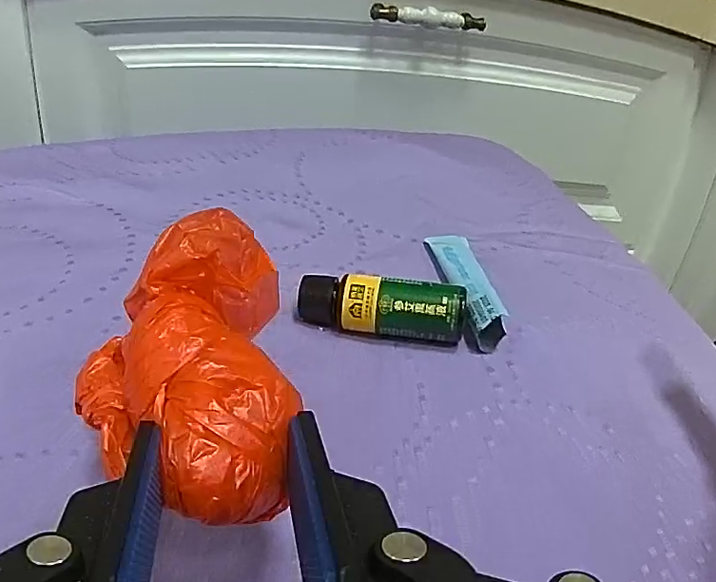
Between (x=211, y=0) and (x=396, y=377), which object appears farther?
(x=211, y=0)

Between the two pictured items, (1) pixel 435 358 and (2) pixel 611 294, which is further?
(2) pixel 611 294

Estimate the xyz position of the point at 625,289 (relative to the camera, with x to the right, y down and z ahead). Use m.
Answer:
(0.153, -0.001, 0.306)

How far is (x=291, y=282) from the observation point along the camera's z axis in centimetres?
26.7

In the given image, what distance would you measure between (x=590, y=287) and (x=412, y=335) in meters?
0.124

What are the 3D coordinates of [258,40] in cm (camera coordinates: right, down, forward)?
(-8.7, -24.1, 51.8)

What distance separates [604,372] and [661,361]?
42mm

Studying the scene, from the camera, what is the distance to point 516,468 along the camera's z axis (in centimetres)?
19.9

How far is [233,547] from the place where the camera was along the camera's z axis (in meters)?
0.160

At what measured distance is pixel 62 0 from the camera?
17.42 inches

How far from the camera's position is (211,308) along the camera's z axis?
0.450 ft

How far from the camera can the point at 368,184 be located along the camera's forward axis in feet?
1.169

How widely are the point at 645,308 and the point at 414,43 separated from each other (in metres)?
0.375

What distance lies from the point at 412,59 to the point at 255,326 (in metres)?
0.484

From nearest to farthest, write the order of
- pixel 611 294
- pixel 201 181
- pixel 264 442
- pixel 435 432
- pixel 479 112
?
pixel 264 442 → pixel 435 432 → pixel 611 294 → pixel 201 181 → pixel 479 112

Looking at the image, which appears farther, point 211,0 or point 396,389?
point 211,0

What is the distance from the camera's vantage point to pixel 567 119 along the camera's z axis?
0.634 meters

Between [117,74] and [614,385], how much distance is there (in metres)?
0.502

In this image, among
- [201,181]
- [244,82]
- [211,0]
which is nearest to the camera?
[201,181]

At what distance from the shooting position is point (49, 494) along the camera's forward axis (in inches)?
6.27

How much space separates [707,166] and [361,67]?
482mm

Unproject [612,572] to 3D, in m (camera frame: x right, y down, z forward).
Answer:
(0.091, 0.092, 0.168)

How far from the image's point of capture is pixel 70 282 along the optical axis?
0.805 ft
